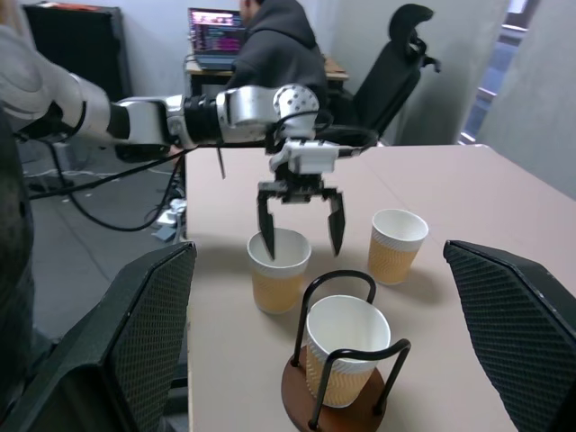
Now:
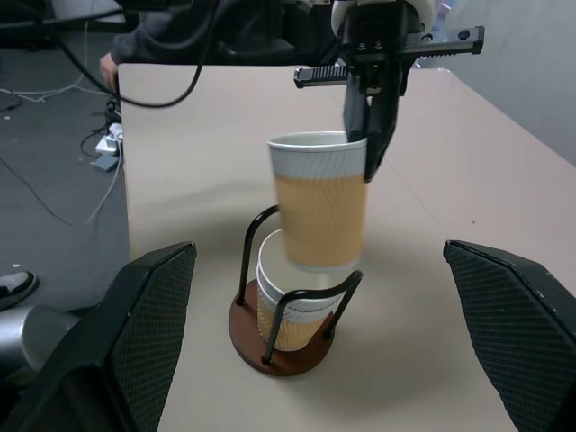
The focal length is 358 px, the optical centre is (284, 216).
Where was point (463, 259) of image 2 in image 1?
on the gripper
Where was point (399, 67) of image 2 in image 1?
moved
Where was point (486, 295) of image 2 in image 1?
on the gripper
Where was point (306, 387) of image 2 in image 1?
out of view
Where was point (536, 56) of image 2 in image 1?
out of view
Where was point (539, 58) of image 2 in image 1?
out of view
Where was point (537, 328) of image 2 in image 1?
on the gripper
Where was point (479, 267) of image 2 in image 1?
on the gripper
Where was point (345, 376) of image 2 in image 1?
out of view
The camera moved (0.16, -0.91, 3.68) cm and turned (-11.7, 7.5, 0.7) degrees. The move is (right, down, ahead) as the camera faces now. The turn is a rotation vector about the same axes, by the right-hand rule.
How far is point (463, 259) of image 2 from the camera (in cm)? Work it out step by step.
Match in image 1: it moves with the camera, so can't triangulate
Estimated depth ≈ 9.4 cm
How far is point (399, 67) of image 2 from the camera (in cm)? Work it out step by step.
Match in image 1: it moved, so can't triangulate
Estimated depth ≈ 21.5 cm
